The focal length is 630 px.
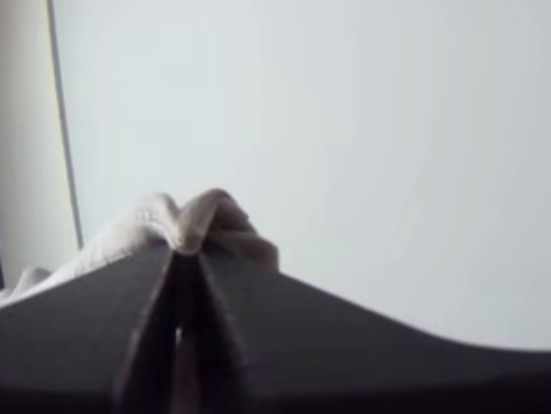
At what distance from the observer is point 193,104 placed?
87.6cm

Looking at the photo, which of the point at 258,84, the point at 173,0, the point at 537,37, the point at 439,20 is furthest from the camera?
the point at 173,0

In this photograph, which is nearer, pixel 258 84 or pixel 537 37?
pixel 537 37

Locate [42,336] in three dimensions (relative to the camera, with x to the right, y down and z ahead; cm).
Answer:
(-2.1, 1.3, 5.4)

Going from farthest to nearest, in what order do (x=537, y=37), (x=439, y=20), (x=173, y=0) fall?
1. (x=173, y=0)
2. (x=439, y=20)
3. (x=537, y=37)

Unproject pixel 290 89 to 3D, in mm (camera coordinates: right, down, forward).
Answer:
(19, -138, 732)

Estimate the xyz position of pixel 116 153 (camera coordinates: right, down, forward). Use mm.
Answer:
(-275, -91, 1060)

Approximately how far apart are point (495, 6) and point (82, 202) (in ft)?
2.978

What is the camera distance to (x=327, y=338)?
5.9 centimetres

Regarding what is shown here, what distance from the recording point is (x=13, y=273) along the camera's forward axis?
160.0cm

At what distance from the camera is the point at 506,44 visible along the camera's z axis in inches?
20.62

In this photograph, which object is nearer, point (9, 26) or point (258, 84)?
point (258, 84)

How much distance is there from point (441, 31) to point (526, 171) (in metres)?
0.157

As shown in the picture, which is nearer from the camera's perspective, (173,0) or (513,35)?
(513,35)

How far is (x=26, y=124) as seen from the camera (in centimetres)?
138.5

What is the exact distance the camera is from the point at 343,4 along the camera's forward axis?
25.61 inches

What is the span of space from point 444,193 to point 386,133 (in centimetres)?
9.2

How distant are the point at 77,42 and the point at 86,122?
0.521ft

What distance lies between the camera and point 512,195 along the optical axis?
1.800 ft

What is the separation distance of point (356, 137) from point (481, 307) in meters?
0.228

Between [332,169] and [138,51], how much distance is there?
43.7 cm

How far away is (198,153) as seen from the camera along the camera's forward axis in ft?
2.901

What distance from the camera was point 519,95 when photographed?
526 mm
